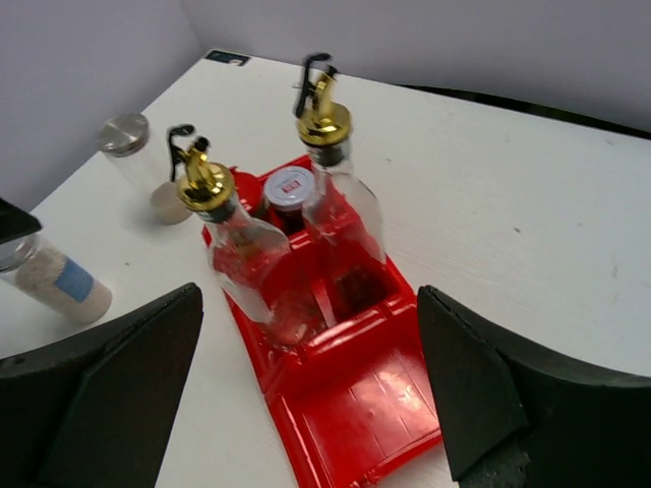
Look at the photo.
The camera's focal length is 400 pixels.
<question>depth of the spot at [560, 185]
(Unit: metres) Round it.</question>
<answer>It's roughly 0.52 metres from the lens.</answer>
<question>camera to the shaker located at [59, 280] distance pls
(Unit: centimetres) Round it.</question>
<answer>That's 46 centimetres.</answer>
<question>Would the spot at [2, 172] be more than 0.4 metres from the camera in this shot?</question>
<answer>yes</answer>
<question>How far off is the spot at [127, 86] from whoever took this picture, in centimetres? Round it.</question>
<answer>Around 78 centimetres.</answer>
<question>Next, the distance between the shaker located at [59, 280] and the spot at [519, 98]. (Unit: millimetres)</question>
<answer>About 696 millimetres.</answer>
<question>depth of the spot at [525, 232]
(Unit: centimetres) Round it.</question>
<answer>49 centimetres from the camera.</answer>
